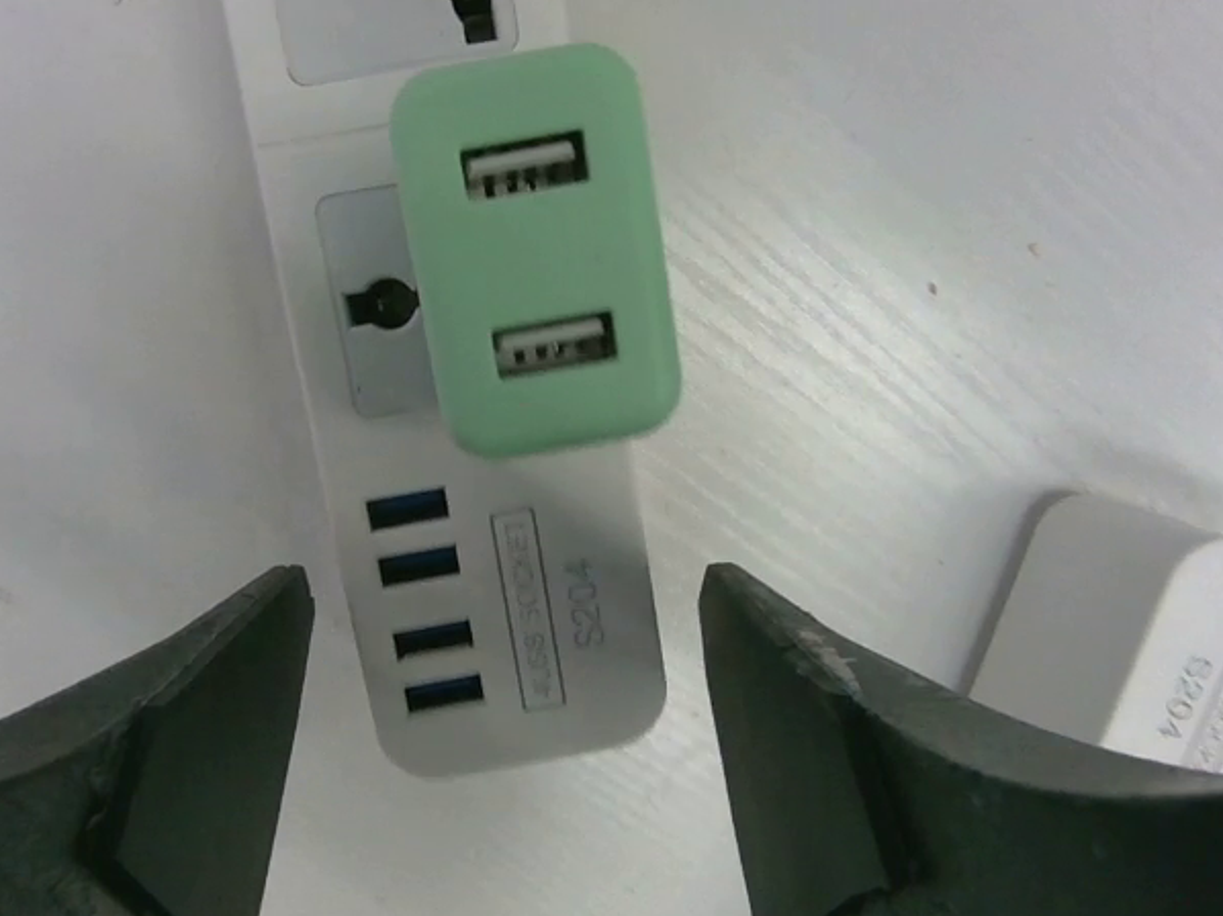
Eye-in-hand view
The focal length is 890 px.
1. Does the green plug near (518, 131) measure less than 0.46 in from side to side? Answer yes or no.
No
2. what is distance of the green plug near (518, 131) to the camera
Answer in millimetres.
84 mm.
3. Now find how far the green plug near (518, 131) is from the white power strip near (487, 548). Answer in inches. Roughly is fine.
They're about 3 in apart.
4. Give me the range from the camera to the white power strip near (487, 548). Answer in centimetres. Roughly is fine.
It's roughly 14 cm from the lens.
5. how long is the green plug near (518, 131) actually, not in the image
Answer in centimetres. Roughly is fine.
Around 4 cm, longest side.
